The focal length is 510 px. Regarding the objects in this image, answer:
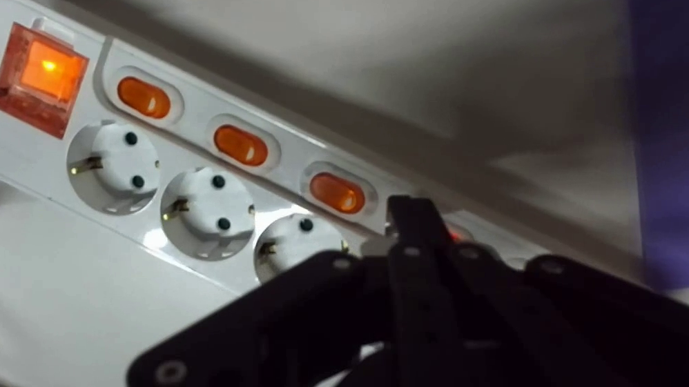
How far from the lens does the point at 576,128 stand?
219mm

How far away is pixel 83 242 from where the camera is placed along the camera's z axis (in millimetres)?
249

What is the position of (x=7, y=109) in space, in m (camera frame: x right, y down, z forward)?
(-0.133, -0.033, 0.194)

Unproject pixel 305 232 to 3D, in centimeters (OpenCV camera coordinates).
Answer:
(-1.7, 1.6, 21.6)

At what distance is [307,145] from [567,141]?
0.371 feet

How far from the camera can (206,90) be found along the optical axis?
0.190 m

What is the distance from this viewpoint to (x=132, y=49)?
0.189 m

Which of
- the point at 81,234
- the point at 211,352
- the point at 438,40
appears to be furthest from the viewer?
the point at 81,234

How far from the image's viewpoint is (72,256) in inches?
9.89

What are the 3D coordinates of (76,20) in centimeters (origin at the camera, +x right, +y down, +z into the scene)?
(-10.2, -6.6, 18.6)

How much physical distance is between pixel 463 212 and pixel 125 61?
0.143 metres

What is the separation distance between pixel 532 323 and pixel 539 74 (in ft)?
0.483

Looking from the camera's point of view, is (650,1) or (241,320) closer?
(241,320)

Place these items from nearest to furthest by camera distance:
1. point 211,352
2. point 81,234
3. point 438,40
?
point 211,352
point 438,40
point 81,234

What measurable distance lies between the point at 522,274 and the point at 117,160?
0.170 meters

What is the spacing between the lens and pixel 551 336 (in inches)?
3.66

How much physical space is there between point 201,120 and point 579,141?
0.158 metres

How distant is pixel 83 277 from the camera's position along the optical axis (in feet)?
0.832

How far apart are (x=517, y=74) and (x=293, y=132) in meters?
0.099

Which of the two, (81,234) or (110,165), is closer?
(110,165)

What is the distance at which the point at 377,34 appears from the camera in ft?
0.705

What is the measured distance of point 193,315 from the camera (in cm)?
25.5

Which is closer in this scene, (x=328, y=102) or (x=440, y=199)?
(x=440, y=199)
